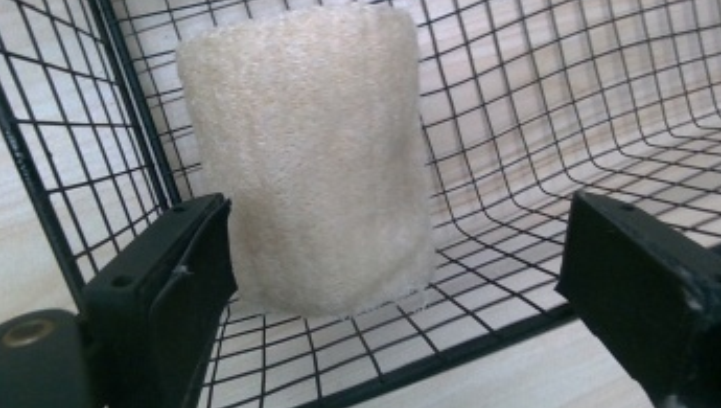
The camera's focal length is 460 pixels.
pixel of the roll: (314, 153)
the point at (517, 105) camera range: 18.2 cm
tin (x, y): No tin visible
